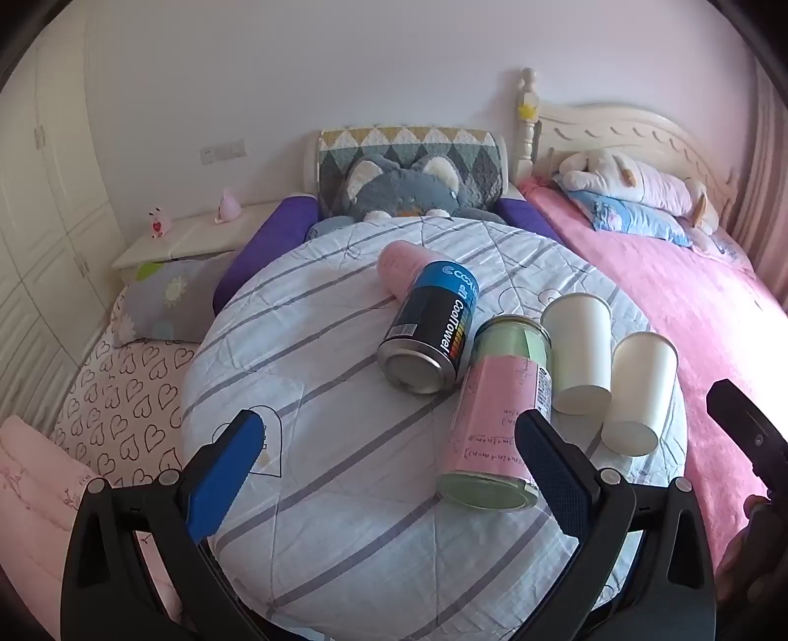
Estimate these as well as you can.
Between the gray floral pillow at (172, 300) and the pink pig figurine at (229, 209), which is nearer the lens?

the gray floral pillow

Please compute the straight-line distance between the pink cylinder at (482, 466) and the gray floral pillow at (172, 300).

110.9 cm

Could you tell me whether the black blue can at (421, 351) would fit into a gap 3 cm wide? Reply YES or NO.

NO

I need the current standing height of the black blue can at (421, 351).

5.9 cm

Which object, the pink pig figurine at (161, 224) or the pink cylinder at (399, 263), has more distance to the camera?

the pink pig figurine

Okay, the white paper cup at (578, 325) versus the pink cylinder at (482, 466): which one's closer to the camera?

the pink cylinder

